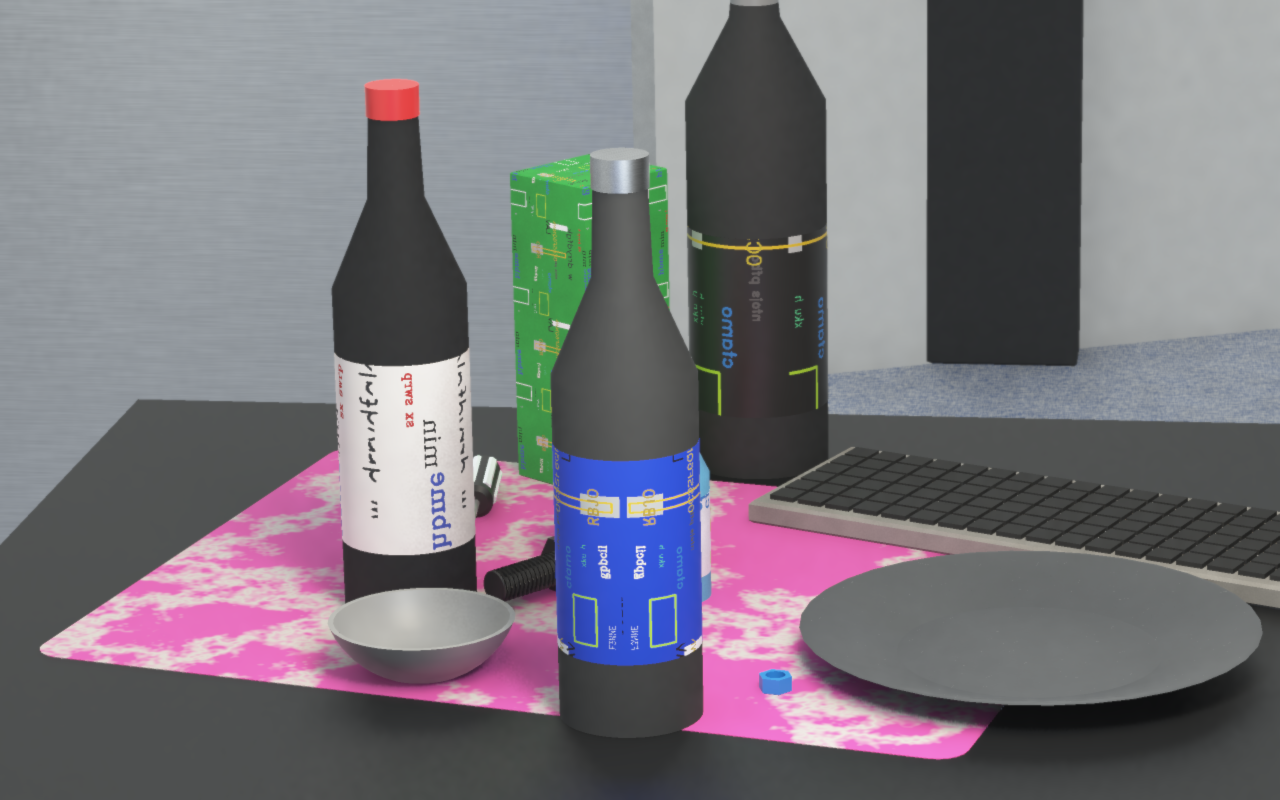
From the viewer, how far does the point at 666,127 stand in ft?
17.296

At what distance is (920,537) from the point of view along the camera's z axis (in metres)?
2.304

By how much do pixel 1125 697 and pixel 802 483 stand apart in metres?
0.414

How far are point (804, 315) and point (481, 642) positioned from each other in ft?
1.419

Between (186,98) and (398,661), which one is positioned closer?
(398,661)

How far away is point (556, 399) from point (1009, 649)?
30.9cm

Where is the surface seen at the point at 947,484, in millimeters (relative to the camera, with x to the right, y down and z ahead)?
(187, 51, 2375)

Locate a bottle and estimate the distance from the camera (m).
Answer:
[626,483], 1.986 m

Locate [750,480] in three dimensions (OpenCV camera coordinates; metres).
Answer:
(0.069, 0.050, 2.449)

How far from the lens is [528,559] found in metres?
2.230

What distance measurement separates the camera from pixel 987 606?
2196mm

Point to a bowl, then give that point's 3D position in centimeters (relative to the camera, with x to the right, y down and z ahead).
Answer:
(422, 632), at (-12.0, 12.9, 216.1)

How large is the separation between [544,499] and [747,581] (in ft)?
0.669

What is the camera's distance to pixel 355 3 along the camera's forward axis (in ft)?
13.464

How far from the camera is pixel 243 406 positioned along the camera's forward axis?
8.634 feet

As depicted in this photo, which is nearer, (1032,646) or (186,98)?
(1032,646)

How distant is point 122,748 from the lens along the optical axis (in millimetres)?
2026

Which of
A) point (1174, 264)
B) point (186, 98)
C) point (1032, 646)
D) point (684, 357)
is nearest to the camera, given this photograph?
point (684, 357)

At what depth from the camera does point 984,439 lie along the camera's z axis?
8.281 feet
